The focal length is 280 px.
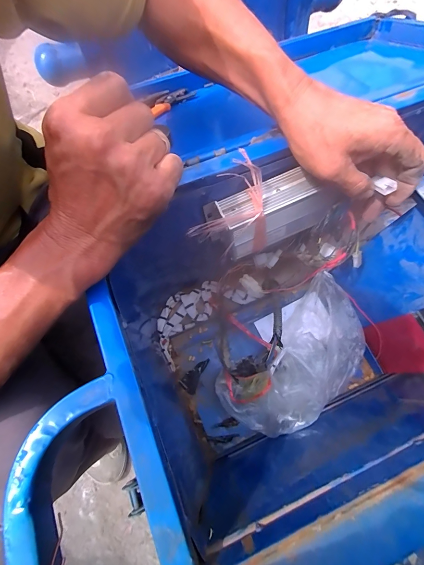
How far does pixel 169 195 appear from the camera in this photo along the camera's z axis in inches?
7.94

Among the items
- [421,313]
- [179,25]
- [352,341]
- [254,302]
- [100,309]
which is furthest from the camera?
[254,302]

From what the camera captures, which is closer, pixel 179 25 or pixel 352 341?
pixel 179 25

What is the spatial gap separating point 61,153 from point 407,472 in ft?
1.03

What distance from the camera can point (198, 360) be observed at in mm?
482

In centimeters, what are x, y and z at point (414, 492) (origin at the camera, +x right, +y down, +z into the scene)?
(13.7, 14.2, 18.9)

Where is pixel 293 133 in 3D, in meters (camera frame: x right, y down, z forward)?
(0.077, -0.142, 0.266)

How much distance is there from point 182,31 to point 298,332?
0.43 meters

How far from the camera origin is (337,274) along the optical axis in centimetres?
46.5

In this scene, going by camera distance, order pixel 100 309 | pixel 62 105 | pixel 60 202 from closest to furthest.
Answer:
pixel 62 105, pixel 60 202, pixel 100 309

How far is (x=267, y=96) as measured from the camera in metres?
0.27

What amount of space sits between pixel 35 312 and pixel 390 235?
0.39m

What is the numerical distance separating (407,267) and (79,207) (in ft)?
1.18

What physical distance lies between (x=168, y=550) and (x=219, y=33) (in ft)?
1.39

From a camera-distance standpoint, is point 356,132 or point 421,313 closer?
point 356,132

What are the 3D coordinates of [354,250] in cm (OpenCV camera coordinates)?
(19.8, -4.5, 38.8)

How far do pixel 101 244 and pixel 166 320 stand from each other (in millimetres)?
293

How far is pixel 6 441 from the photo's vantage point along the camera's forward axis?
22.4 centimetres

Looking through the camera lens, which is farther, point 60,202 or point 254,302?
point 254,302

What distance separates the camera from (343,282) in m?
0.46

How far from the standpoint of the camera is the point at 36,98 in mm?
973

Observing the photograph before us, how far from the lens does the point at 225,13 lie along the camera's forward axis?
26.3 centimetres

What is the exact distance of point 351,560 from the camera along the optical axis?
0.17 meters
